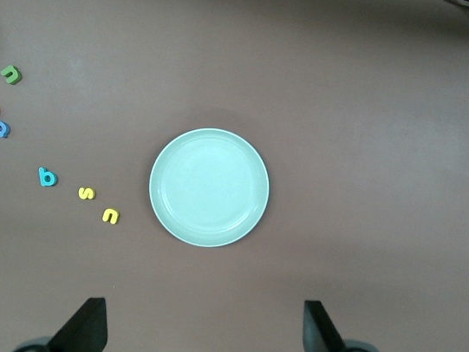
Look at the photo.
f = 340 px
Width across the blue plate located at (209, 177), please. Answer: ~198 millimeters.
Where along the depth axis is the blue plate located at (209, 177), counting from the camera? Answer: ~576 millimeters.
